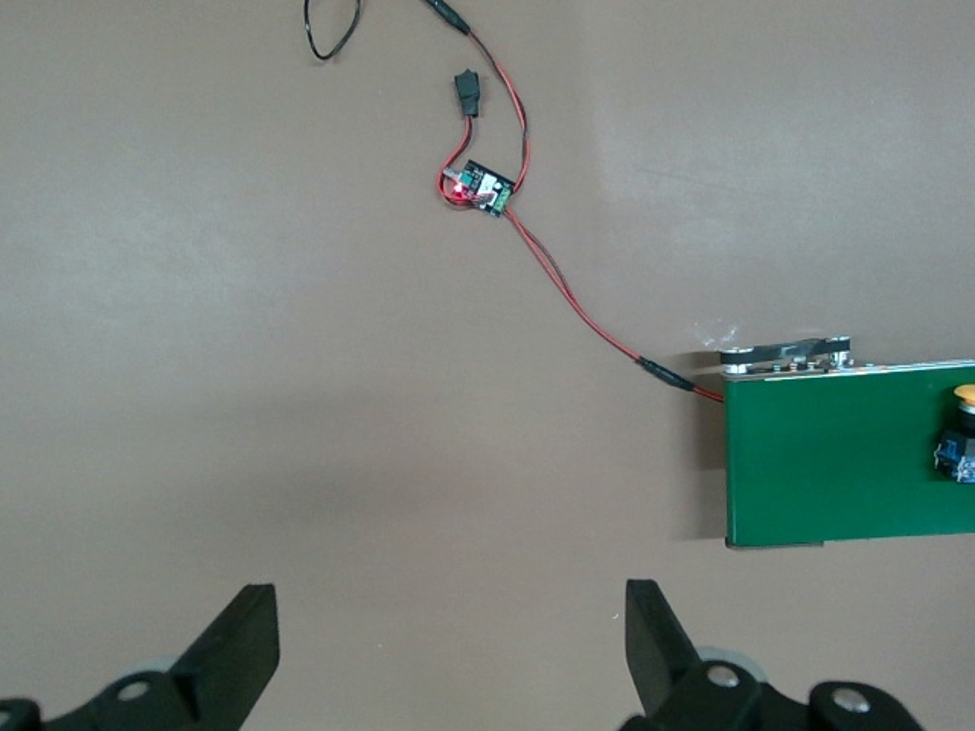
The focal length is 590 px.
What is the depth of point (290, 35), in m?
0.539
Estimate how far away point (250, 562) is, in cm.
61.4
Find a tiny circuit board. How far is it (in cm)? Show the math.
Pixel: (485, 186)
Opposite edges: (459, 175), (506, 200)
Size in the image = √((506 − 459)² + (200 − 175)²) = 53 px
Actual size ≈ 4.9 cm
Distance = focal length × actual size ÷ size in the image = 590 × 4.9 ÷ 53 = 54.5 cm
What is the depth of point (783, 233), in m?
0.547
